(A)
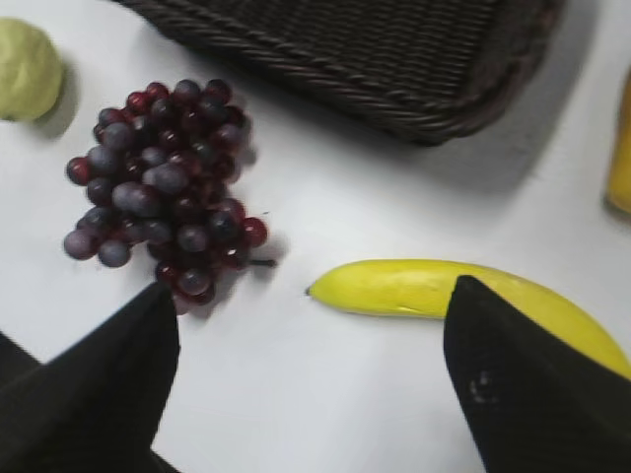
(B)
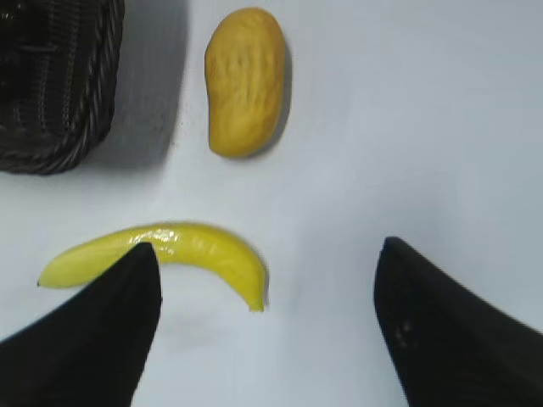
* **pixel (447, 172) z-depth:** 0.346 metres.
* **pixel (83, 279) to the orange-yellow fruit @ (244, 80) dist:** 0.191 metres.
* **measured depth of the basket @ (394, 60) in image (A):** 0.311 metres.
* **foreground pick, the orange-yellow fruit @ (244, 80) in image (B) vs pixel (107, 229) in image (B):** The orange-yellow fruit @ (244, 80) in image (B).
